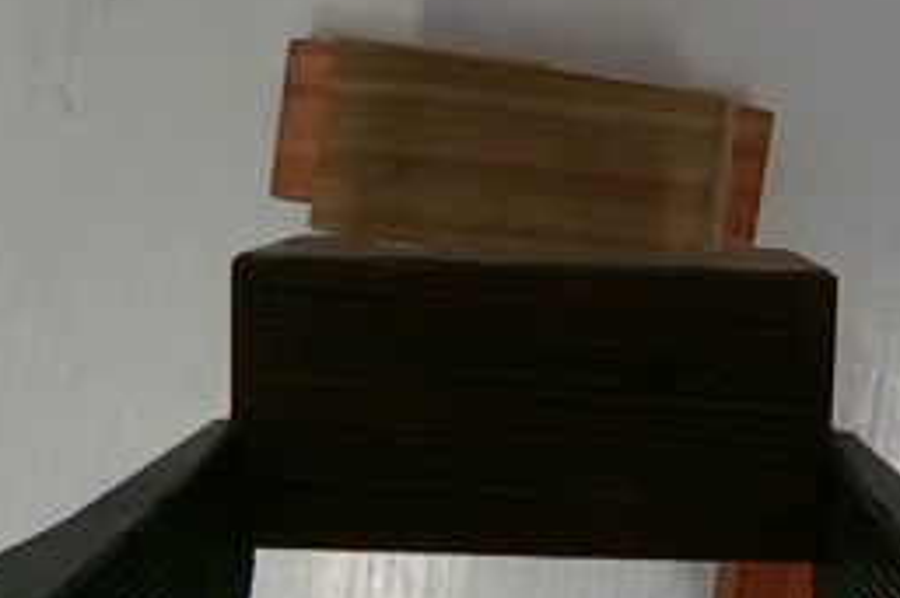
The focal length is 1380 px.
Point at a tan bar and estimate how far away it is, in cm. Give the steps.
Location: (523, 148)
Edges: (326, 133), (724, 195)
Size in the image = √((724 − 326)² + (195 − 133)²) = 403 px
Real size ≈ 6.1 cm
Distance = focal length × real size ÷ size in the image = 1380 × 6.1 ÷ 403 = 20.9 cm
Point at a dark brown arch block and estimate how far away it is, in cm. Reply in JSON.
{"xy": [534, 393], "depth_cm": 13.1}
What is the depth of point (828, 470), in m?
0.134
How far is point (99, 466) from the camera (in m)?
0.270
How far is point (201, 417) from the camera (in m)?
0.269
